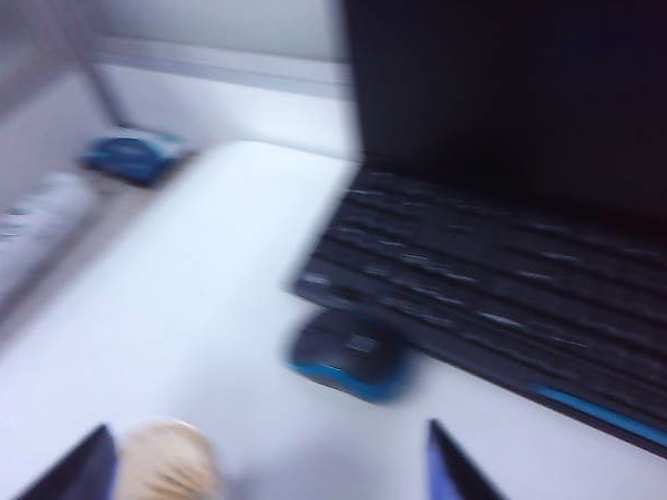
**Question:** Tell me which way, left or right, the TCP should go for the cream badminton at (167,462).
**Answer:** left

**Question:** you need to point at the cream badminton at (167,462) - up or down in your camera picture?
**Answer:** down

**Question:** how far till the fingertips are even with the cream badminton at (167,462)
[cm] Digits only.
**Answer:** 10.5

